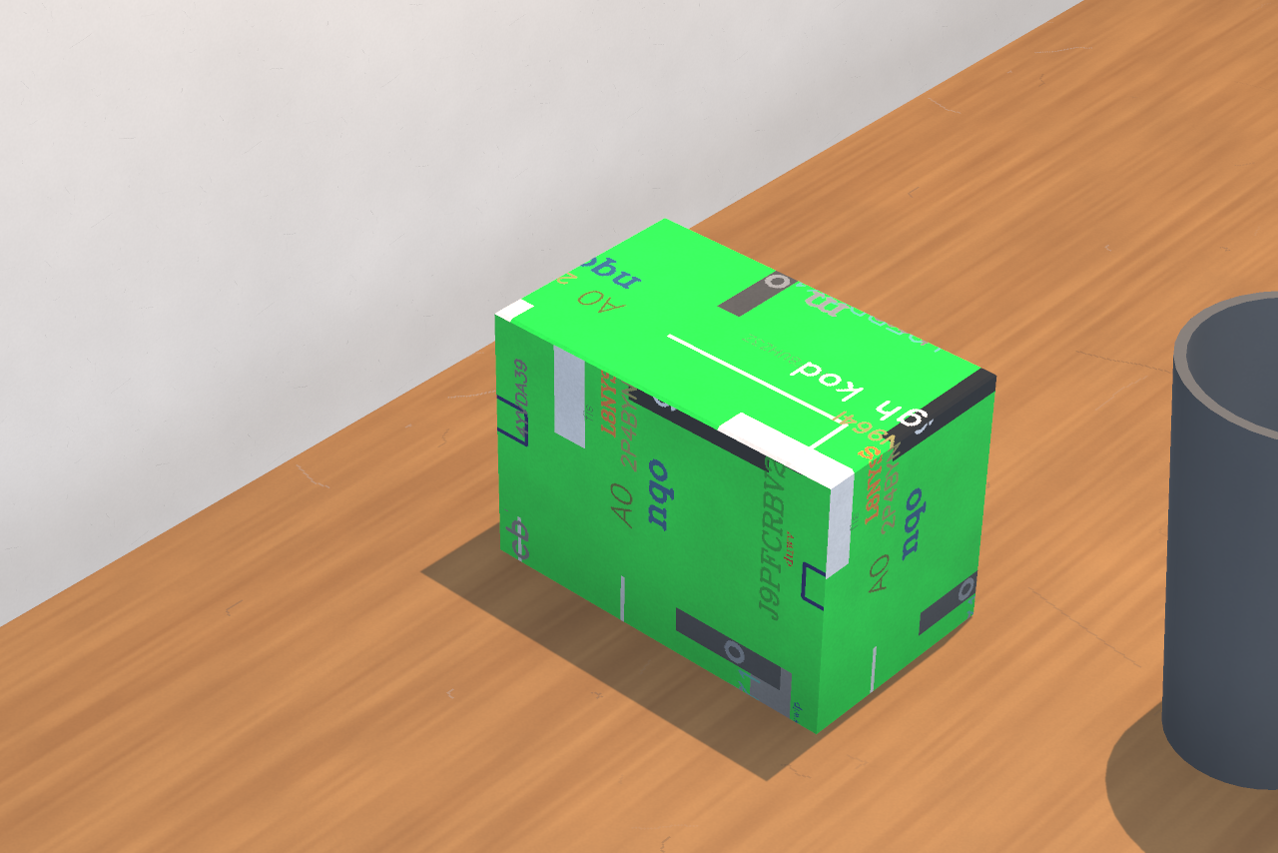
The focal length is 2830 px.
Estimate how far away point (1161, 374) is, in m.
0.870
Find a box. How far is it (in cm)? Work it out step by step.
Location: (742, 467)
Edge pixels: (495, 359), (976, 587)
Size in the image = sqrt((976 - 495)^2 + (587 - 359)^2) = 532 px
Actual size: about 14.3 cm
Distance from the camera = focal length * actual size / size in the image = 2830 * 14.3 / 532 = 76.1 cm
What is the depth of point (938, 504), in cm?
73.0
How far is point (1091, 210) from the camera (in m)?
0.950
